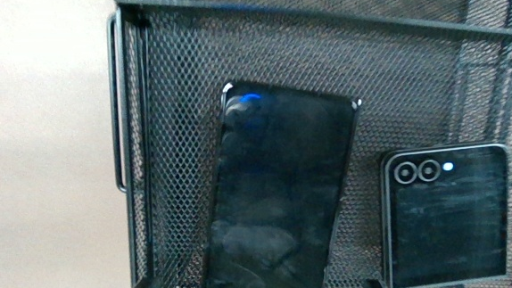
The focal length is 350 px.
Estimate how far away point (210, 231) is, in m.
0.191
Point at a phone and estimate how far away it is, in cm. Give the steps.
Position in the image: (286, 139)
Edge pixels: (214, 212), (334, 229)
Span in the image = √((334 − 214)² + (229 − 212)²) = 121 px
Actual span ≈ 6.7 cm
Depth = focal length × actual span / span in the image = 350 × 6.7 / 121 = 19.4 cm
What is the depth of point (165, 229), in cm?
20.4
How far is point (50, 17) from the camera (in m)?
0.281
